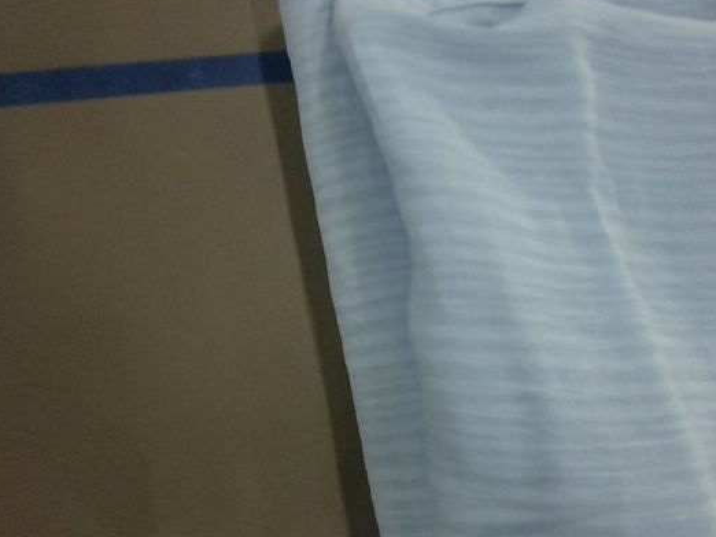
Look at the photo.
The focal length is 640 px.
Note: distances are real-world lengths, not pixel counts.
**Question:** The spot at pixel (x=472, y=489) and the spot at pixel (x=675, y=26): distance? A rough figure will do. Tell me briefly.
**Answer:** Looks like 6 inches.

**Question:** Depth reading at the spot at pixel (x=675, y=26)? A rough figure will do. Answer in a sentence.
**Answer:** It's 7 inches away.

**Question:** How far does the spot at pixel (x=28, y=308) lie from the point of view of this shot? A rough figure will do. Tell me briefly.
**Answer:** Depth: 7 inches.

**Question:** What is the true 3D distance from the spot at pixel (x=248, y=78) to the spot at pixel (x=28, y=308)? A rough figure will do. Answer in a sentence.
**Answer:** It's about 3 inches.

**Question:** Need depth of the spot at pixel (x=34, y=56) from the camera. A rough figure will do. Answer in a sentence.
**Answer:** The spot at pixel (x=34, y=56) sits about 7 inches away.

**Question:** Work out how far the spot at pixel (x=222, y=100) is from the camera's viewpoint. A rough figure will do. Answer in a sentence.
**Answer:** That's 7 inches.

